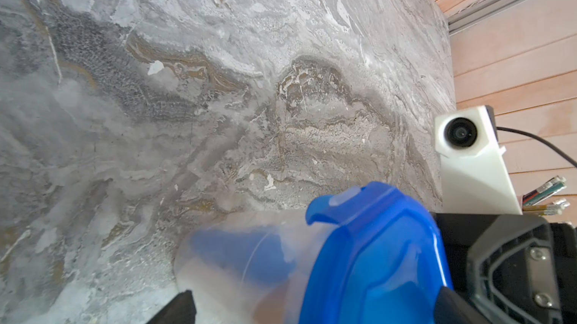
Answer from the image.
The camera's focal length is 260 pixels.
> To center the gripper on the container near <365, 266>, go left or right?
Pretty sure it's right.
